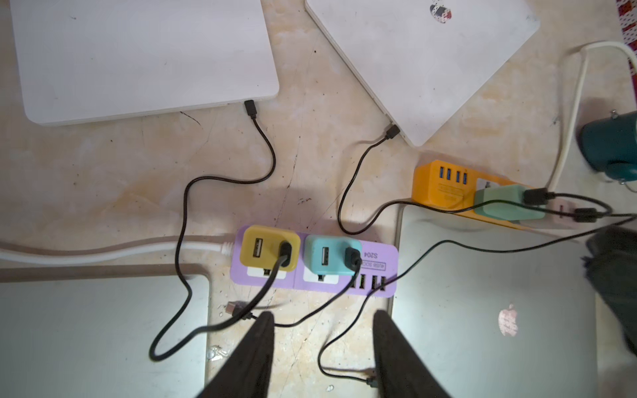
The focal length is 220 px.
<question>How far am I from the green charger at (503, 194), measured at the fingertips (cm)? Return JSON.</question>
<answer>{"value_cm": 22.9}</answer>
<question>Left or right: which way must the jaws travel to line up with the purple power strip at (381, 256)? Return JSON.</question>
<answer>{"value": "right"}</answer>
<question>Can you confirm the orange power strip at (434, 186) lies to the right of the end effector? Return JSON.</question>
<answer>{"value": true}</answer>
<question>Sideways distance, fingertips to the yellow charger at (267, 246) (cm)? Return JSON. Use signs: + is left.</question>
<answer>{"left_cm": 3.7}</answer>
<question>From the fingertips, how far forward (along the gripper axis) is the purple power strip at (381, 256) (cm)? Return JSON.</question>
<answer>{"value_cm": 11.1}</answer>
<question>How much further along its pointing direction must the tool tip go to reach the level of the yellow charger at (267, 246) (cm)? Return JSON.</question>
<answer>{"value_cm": 6.3}</answer>
